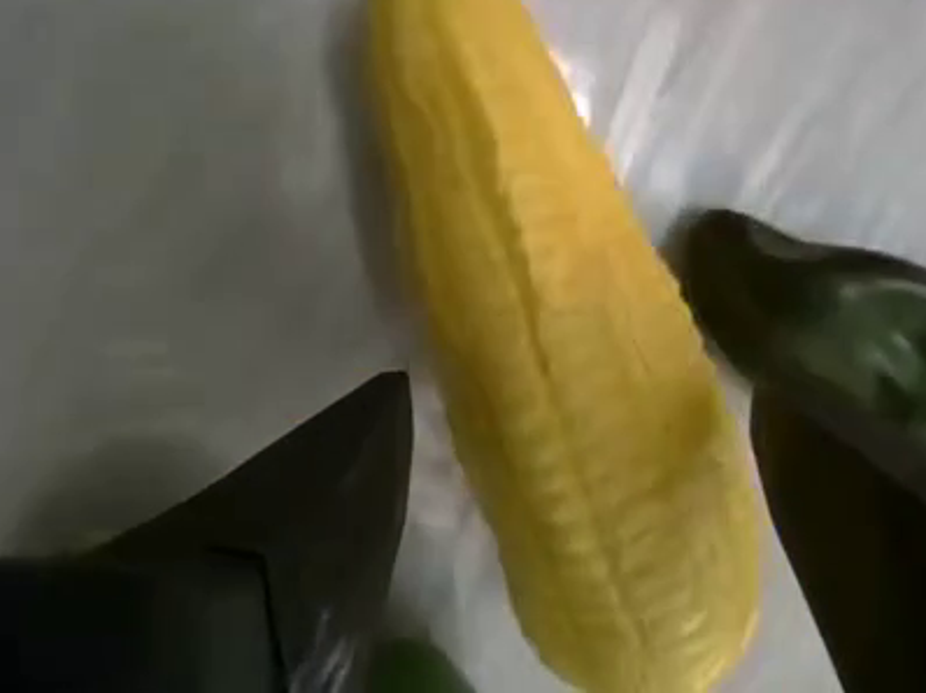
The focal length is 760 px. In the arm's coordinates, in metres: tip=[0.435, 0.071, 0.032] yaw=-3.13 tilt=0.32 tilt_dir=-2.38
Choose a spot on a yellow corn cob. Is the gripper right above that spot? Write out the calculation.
Yellow corn cob: pixel (526, 324)
Where the gripper would land: (579, 405)
Gap right in the picture ~ -0.009 m
Gap up in the picture ~ 0.014 m
Picture right, in the arm's axes = (cos(yaw), sin(yaw)) = (cos(-3.13), sin(-3.13)) = (-1.000, -0.012)
Picture up, in the arm's axes = (-sin(yaw), cos(yaw)) = (0.012, -1.000)
Move = gap right * picture right + gap up * picture up = -0.009 * (-1.000, -0.012) + 0.014 * (0.012, -1.000) = (0.009, -0.014) m
Goal = tip + move = (0.435, 0.071) + (0.009, -0.014) = (0.444, 0.057) m
Length of the move = sqrt(0.009**2 + (-0.014)**2) = 0.017 m
Lined up (within 0.02 m)? 0.017 < 0.02, so yes
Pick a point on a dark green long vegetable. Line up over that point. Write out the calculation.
Dark green long vegetable: pixel (922, 354)
Where the gripper would land: (579, 405)
Gap right in the picture ~ 0.060 m
Gap up in the picture ~ 0.004 m
Picture right, in the arm's axes = (cos(yaw), sin(yaw)) = (cos(-3.13), sin(-3.13)) = (-1.000, -0.012)
Picture up, in the arm's axes = (-sin(yaw), cos(yaw)) = (0.012, -1.000)
Move = gap right * picture right + gap up * picture up = 0.060 * (-1.000, -0.012) + 0.004 * (0.012, -1.000) = (-0.060, -0.005) m
Goal = tip + move = (0.435, 0.071) + (-0.060, -0.005) = (0.375, 0.066) m
Length of the move = sqrt((-0.060)**2 + (-0.005)**2) = 0.060 m
Already lined up (within 0.02 m)? 0.060 >= 0.02, so no
